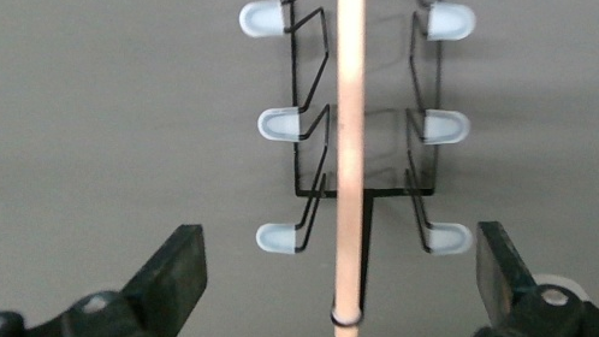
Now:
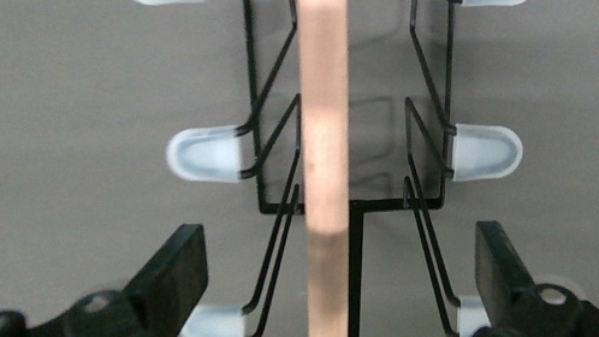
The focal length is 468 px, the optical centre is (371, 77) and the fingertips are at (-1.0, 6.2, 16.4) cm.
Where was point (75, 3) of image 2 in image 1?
[172, 37]
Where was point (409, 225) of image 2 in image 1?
[408, 208]
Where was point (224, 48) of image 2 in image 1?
[274, 71]
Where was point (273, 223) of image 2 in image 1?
[306, 202]
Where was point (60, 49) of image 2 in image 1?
[158, 71]
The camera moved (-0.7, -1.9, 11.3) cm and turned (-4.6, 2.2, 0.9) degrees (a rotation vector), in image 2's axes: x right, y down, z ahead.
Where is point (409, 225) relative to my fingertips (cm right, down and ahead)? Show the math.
Same point in image 1: (408, 208)
Lens distortion: small
Corrected for the turn = (408, 208) rotated by (4.6, -2.2, -0.9) degrees = (391, 168)
Parallax in y = 168 - 225 = -57 px
Pixels from centre = 168 - 77 = 91 px
Depth = (focal length * move down - pixels from centre * move ahead) / parallax = (468 * (-1.9) - 91 * 11.3) / (-57) = (-889.2 - 1028.3) / (-57) = -1917.5 / (-57) = 33.6 cm
Right of the camera = (x - centre x) * depth / focal length = (409 - 371) * 33.6 / 468 = 2.7 cm
Down from the camera = (y - centre y) * depth / focal length = (225 - 77) * 33.6 / 468 = 10.6 cm
Offset = (right, down, depth) - fingertips = (2.7, 10.6, 33.6) - (-1.0, 6.2, 16.4) = (3.7, 4.4, 17.2) cm
If I closed now, would that point be between the fingertips? no
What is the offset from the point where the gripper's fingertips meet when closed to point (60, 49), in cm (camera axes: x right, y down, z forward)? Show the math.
Same point in image 1: (158, 71)
Lens distortion: small
Corrected for the turn = (158, 71) rotated by (4.6, -2.2, -0.9) degrees = (135, 36)
Parallax in x = 135 - 60 = 75 px
Pixels from centre = 135 - 371 = -236 px
Depth = (focal length * move right - pixels from centre * move ahead) / parallax = (468 * (-0.7) - (-236) * 11.3) / 75 = (-327.6 - (-2666.8)) / 75 = 2339.2 / 75 = 31.2 cm
Right of the camera ~ -21.0 cm
Down from the camera ~ -1.9 cm
Offset = (right, down, depth) - fingertips = (-21.0, -1.9, 31.2) - (-1.0, 6.2, 16.4) = (-20.0, -8.1, 14.8) cm
If I closed now, would that point be between the fingertips? no
